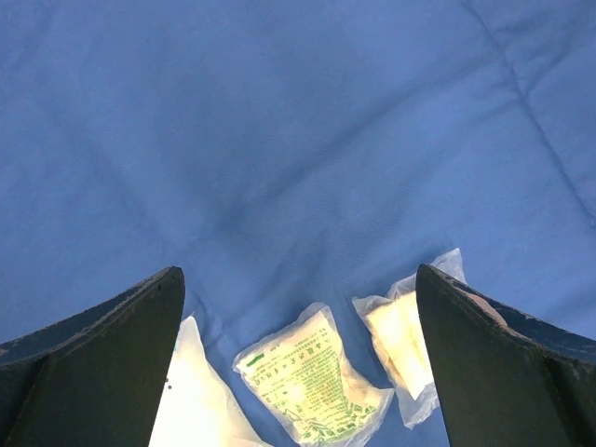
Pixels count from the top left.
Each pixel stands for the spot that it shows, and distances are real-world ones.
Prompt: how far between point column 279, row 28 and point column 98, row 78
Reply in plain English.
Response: Estimated: 142 millimetres.

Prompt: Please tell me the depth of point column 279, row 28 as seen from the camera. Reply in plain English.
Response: The camera is 305 millimetres from point column 279, row 28.

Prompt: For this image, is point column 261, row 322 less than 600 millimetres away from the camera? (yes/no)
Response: Yes.

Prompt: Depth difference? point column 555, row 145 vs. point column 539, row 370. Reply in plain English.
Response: My estimate is 250 millimetres.

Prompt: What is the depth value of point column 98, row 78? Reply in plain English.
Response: 302 millimetres, roughly.

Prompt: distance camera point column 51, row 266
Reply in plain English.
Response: Roughly 311 millimetres.

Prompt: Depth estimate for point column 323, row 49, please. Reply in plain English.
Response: Around 308 millimetres.

